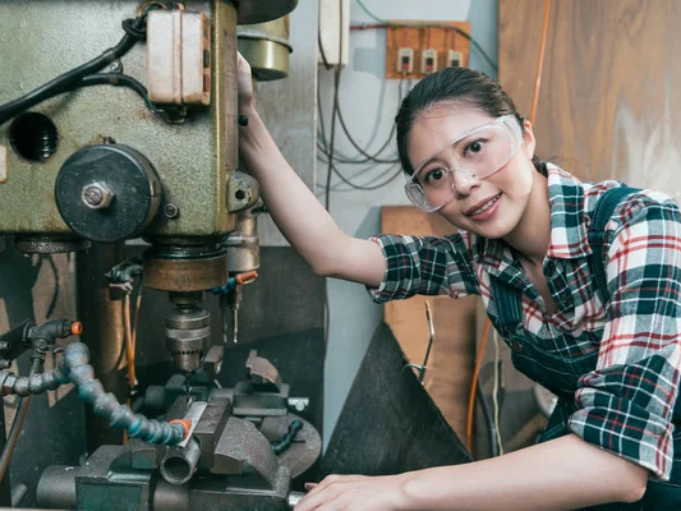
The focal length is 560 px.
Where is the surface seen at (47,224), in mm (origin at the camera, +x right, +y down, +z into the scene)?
(-377, -40, 714)

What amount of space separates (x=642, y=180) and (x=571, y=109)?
392 millimetres

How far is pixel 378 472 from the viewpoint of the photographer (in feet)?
4.31

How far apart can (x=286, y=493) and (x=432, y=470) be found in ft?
0.68

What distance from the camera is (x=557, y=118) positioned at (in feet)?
6.86

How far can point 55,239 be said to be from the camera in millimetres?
742

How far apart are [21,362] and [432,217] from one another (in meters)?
1.45

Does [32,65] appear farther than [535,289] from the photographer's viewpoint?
No

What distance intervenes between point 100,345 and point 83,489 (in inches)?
24.9

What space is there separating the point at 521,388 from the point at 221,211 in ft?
5.88

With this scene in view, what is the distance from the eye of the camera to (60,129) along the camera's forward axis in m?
0.69

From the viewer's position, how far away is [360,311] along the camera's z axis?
2.29m

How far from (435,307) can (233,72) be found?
1555 millimetres

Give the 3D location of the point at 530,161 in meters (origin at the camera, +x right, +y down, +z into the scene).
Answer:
(0.37, -0.18, 1.11)

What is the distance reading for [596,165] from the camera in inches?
84.3

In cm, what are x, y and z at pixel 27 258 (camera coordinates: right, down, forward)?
(-70, 1, 124)

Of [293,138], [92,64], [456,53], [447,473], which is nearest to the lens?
[92,64]

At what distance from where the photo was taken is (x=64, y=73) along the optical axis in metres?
0.68

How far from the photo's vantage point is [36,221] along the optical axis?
2.34ft

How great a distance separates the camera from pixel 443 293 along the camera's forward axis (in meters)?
1.37

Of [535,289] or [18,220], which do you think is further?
[535,289]

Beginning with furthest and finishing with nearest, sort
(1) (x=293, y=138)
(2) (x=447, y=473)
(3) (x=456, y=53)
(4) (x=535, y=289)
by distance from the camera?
(3) (x=456, y=53), (1) (x=293, y=138), (4) (x=535, y=289), (2) (x=447, y=473)
